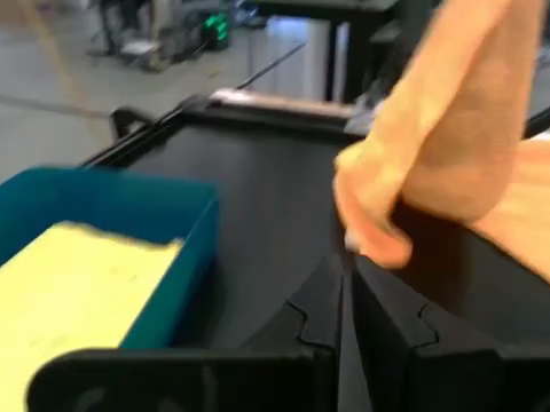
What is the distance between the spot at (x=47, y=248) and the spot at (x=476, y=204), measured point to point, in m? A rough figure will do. 0.41
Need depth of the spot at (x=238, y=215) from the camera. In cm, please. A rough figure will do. 42
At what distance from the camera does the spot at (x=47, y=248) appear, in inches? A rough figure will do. 14
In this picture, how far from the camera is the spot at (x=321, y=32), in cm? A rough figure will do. 177
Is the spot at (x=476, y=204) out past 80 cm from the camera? no
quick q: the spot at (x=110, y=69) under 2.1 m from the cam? no
